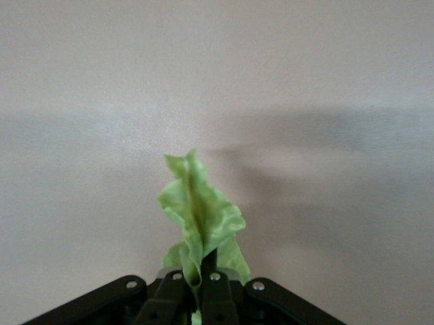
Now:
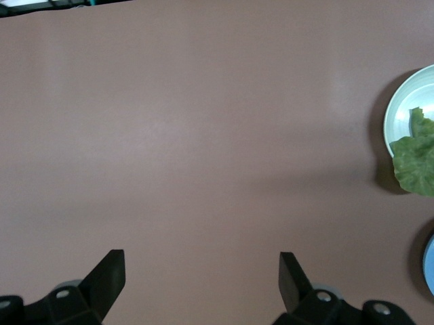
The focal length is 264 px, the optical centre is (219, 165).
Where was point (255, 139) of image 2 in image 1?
[344, 207]
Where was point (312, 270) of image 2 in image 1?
out of view
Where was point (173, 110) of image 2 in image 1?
[171, 119]
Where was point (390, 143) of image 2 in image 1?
out of view
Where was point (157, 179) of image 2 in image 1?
[122, 257]
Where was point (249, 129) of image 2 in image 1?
[334, 183]
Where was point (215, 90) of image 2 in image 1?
[274, 86]
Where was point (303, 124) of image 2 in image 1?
out of view
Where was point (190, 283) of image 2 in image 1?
out of view
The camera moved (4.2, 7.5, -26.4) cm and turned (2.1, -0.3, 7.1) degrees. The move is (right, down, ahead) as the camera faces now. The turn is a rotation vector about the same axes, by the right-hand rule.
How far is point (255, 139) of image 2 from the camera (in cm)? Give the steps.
Same point in image 1: (344, 207)
Lens distortion: small
Without the rotation = (344, 207) rotated by (-2.1, 0.3, -7.1) degrees = (351, 201)
Parallax in x = 351 − 255 = 96 px
Pixels from centre = 351 − 219 = 132 px
Depth = (focal length × move right − pixels from centre × move ahead) / parallax = (264 × 4.2 − 132 × (-26.4)) / 96 = (1108.8 − (-3484.8)) / 96 = 4593.6 / 96 = 47.9 cm
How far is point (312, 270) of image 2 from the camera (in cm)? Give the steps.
Same point in image 1: out of view, so can't triangulate
Estimated depth ≈ 49.7 cm
